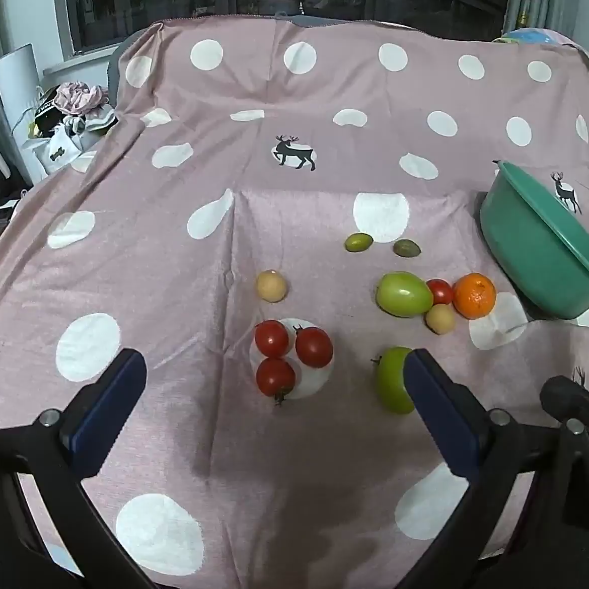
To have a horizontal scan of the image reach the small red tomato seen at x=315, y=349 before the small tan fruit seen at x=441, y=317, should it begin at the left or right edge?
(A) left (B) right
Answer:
A
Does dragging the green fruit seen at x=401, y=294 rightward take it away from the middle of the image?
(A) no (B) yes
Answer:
B
